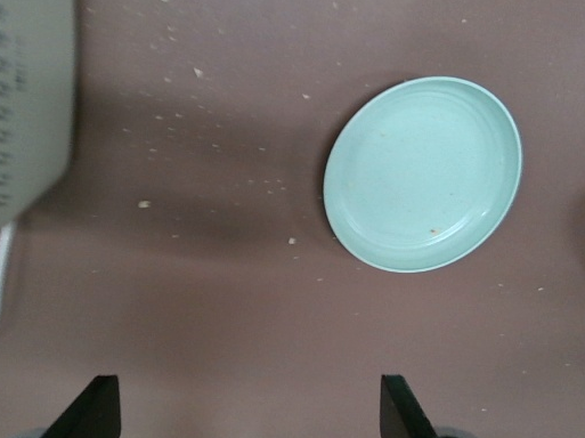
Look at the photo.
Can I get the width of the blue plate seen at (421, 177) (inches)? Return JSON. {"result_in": 7.8}
